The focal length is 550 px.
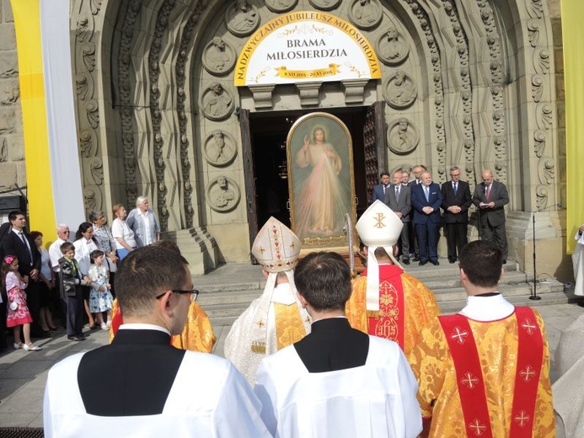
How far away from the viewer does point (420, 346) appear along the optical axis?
2543mm

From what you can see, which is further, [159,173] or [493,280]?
[159,173]

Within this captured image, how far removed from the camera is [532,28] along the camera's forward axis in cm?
865

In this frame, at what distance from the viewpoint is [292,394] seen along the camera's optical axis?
202 centimetres

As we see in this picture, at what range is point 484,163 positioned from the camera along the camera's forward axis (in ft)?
31.6

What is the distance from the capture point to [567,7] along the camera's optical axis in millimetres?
7871

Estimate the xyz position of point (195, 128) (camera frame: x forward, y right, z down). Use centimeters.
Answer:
(1038, -181, -171)

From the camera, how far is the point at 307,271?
2230 millimetres

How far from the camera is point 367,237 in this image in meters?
4.09

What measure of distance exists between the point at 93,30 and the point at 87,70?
2.08 ft

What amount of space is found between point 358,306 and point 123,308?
7.51ft

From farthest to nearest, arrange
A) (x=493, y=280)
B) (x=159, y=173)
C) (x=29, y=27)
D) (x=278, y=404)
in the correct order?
(x=159, y=173)
(x=29, y=27)
(x=493, y=280)
(x=278, y=404)

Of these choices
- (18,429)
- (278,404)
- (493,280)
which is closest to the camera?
(278,404)

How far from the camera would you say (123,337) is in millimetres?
1673

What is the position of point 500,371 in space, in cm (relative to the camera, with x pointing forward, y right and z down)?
(253, 95, 70)

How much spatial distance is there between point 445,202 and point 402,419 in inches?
295

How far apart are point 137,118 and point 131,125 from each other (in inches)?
6.6

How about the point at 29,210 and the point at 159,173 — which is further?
the point at 159,173

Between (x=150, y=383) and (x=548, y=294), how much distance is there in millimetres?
7541

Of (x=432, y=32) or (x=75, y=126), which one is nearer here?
(x=75, y=126)

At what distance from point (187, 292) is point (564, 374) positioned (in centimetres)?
202

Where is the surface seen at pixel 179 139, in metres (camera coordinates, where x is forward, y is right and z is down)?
(10.00, -2.03, -1.45)

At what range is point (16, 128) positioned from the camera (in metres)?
8.76
